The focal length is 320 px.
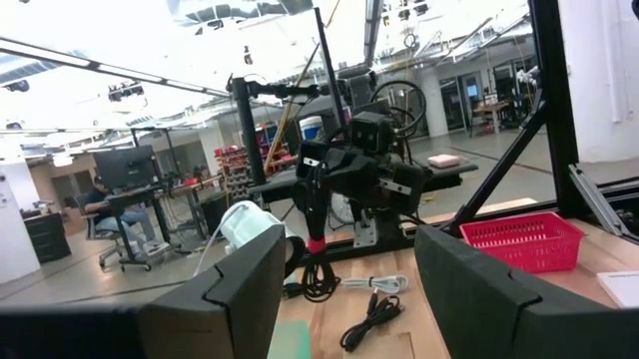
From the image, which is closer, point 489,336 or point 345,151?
point 489,336

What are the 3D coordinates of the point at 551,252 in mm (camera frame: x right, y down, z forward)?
(375, 113, 524)

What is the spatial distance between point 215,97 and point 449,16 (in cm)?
351.8

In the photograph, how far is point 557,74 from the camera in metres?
0.617

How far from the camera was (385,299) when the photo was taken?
546 mm

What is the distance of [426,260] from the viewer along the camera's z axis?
0.096 m

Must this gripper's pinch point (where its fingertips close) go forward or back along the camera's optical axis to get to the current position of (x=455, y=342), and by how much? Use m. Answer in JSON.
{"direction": "back", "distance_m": 0.029}

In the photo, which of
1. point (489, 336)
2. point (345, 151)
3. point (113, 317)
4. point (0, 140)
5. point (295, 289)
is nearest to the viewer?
point (113, 317)

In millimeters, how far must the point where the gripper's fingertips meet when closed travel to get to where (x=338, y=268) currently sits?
662

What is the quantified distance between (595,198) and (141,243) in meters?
4.059

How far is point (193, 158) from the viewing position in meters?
4.787

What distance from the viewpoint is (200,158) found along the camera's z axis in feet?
15.734

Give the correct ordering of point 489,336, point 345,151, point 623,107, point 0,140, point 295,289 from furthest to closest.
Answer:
1. point 0,140
2. point 623,107
3. point 295,289
4. point 345,151
5. point 489,336

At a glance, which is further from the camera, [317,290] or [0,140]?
[0,140]

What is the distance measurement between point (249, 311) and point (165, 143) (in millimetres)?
5264

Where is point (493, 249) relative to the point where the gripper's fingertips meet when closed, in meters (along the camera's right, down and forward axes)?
(0.280, 0.093, 0.434)

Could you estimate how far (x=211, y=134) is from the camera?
15.818 ft

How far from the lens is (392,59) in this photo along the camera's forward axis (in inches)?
178.42

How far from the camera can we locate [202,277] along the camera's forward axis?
6.8 cm

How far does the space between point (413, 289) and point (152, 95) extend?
16.782ft

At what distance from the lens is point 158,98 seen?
15.471ft

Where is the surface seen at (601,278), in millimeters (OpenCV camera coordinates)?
(416, 142, 476)

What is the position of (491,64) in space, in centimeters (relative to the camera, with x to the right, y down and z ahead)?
(238.2, -168.1, 450.8)

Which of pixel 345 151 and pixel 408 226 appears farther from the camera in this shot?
pixel 408 226

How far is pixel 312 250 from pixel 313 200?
77 millimetres

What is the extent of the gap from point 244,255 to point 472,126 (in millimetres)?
5038

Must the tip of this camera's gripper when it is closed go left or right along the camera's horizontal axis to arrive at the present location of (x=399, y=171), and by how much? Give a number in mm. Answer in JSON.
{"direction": "right", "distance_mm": 92}
